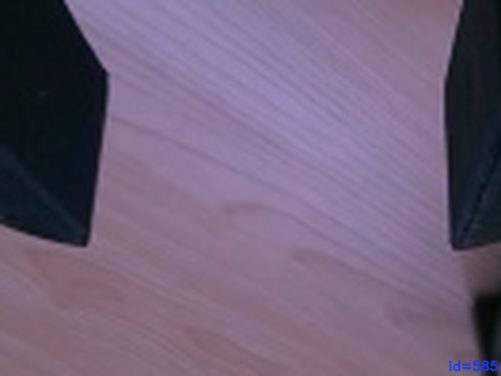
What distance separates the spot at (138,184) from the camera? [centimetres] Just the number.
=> 30.4
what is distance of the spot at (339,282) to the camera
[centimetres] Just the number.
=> 32.1
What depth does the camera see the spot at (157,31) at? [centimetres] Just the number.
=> 27.2
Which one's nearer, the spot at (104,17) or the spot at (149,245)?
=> spot at (104,17)
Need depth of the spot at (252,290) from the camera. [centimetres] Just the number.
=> 32.6
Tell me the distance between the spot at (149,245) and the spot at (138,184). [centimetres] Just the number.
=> 2.7
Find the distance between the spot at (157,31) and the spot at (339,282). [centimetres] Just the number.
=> 11.9
